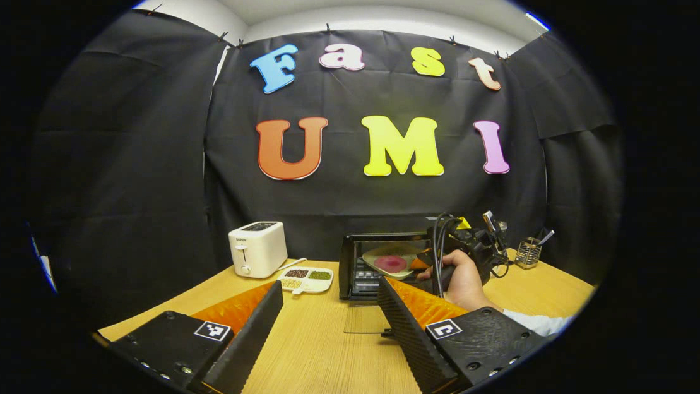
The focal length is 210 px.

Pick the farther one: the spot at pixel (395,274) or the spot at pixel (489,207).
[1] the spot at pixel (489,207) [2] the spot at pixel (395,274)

[1] the spot at pixel (489,207)

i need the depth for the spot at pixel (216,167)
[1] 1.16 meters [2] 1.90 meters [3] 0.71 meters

[3] 0.71 meters

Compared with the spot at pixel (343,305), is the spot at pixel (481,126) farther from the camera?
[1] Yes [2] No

[1] Yes

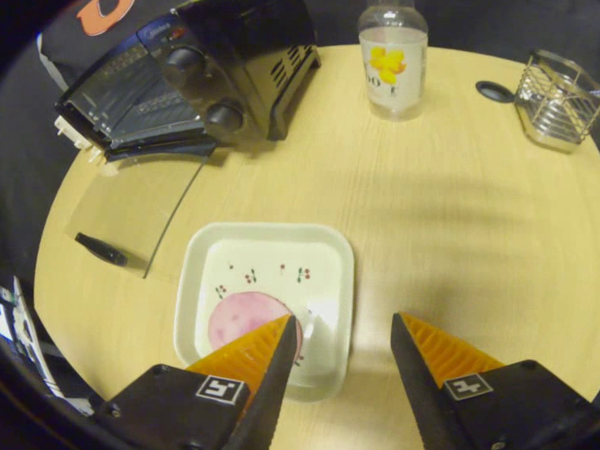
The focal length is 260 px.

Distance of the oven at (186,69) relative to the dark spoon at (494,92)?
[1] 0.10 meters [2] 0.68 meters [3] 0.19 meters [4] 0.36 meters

[4] 0.36 meters

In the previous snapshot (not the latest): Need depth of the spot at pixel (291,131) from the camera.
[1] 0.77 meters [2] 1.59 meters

[1] 0.77 meters

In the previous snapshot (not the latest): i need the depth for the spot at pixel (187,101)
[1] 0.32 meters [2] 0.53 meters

[2] 0.53 meters

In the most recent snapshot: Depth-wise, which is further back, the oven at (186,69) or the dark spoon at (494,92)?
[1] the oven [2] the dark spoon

[2] the dark spoon

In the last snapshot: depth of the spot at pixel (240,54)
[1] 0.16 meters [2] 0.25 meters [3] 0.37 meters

[1] 0.16 meters

